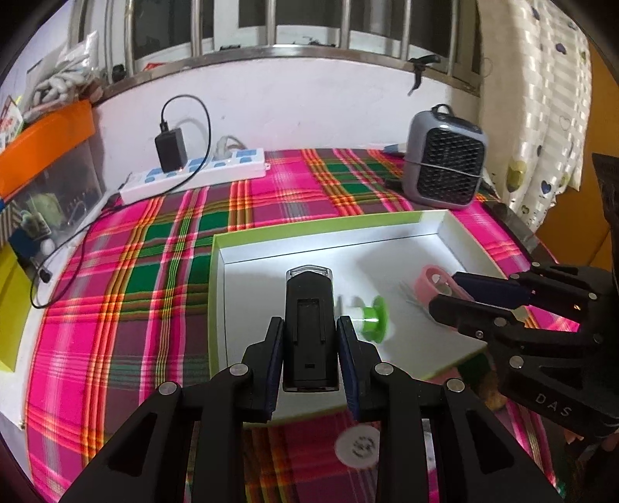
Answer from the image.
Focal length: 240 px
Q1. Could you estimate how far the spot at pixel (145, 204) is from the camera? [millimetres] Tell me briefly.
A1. The camera sees the spot at pixel (145, 204) at a depth of 300 millimetres.

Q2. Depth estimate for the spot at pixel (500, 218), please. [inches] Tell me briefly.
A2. Seen from the camera, the spot at pixel (500, 218) lies at a depth of 11.4 inches.

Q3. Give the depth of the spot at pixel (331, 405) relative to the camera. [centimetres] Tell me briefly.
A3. Looking through the camera, the spot at pixel (331, 405) is about 13.0 centimetres away.

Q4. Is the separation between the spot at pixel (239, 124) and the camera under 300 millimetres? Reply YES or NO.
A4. NO

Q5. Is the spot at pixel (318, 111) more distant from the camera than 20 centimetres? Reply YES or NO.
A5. YES

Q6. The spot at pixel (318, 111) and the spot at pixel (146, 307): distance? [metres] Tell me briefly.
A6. From the spot at pixel (318, 111) to the spot at pixel (146, 307) it is 0.437 metres.

